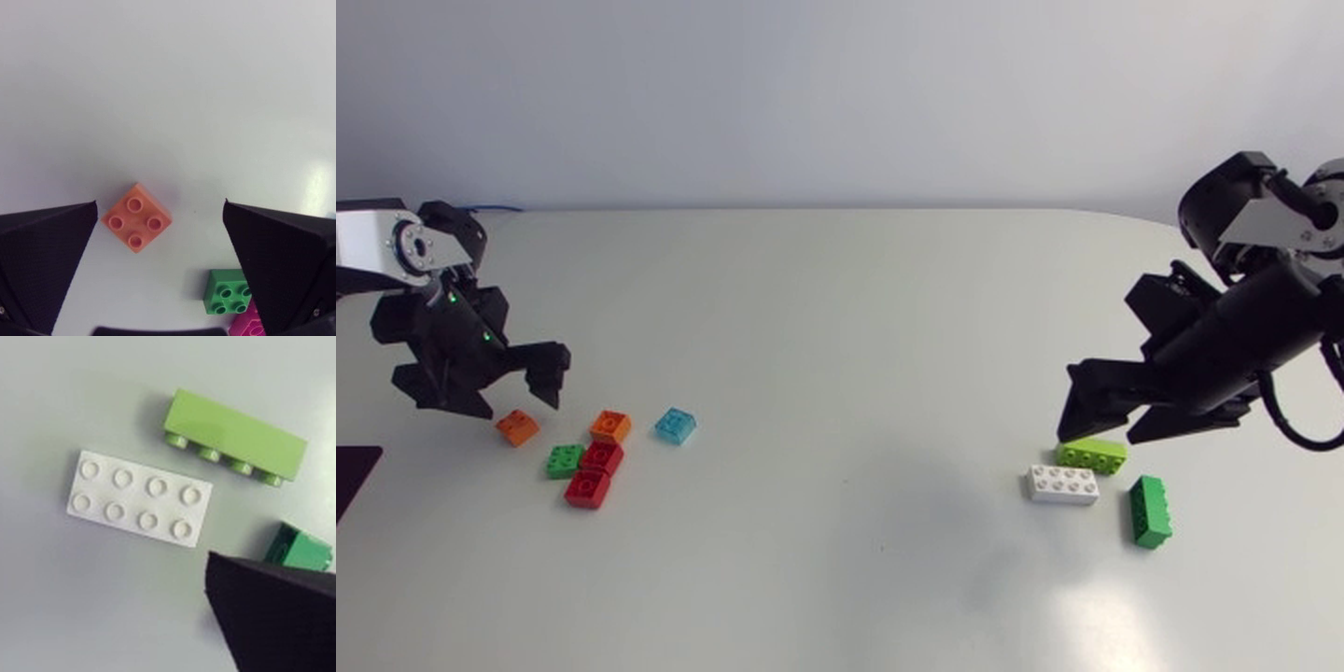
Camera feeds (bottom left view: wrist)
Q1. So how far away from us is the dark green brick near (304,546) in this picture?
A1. About 18.9 cm from the camera.

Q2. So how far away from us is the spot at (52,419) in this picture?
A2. About 21.6 cm from the camera.

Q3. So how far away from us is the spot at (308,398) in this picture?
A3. About 21.3 cm from the camera.

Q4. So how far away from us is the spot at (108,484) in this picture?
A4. About 20.0 cm from the camera.

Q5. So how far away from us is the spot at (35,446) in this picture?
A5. About 21.7 cm from the camera.

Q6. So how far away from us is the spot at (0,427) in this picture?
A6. About 21.6 cm from the camera.

